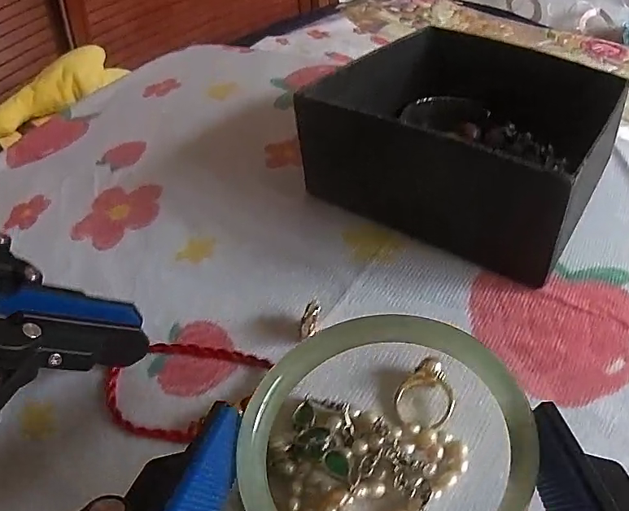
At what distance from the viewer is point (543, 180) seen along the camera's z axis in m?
0.159

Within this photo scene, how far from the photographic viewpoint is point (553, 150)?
25.0cm

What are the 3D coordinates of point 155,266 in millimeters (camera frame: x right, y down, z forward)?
(-75, 4, 227)

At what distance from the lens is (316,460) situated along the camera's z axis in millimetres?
138

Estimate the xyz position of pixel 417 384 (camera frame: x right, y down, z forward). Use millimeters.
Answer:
(35, 44, 166)

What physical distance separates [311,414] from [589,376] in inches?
3.99

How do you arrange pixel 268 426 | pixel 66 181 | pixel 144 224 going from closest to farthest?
1. pixel 268 426
2. pixel 144 224
3. pixel 66 181

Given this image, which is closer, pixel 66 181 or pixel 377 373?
pixel 377 373

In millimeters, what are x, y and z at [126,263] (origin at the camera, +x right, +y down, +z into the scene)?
(-91, 3, 232)

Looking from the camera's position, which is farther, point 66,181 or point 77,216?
point 66,181

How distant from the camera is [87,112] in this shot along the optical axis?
37.8 centimetres

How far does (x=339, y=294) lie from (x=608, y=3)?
199.6cm

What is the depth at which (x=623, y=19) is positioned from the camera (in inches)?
60.20

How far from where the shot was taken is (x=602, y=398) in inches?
5.96

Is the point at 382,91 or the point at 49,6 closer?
the point at 382,91

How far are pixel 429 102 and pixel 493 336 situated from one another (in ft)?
0.560

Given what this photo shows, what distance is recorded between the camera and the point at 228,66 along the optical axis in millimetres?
403

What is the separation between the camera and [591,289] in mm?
188

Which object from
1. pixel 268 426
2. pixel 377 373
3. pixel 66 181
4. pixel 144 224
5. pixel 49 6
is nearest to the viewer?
pixel 268 426

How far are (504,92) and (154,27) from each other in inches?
35.25

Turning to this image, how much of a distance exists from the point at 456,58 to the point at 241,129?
0.463ft

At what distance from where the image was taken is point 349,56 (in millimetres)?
1003

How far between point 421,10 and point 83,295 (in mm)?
1324
